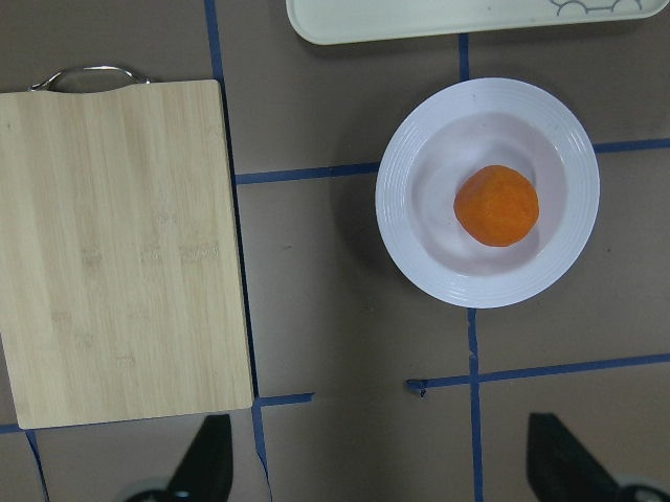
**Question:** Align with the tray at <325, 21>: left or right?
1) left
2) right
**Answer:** 1)

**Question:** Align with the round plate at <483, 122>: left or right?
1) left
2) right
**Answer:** 2)

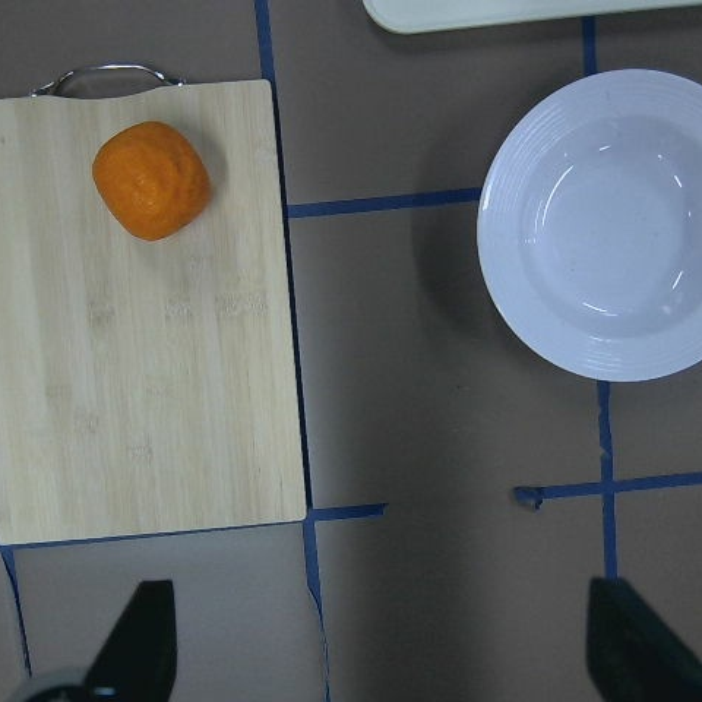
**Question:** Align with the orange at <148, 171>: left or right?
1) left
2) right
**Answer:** 1)

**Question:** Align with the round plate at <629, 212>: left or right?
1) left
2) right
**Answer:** 2)

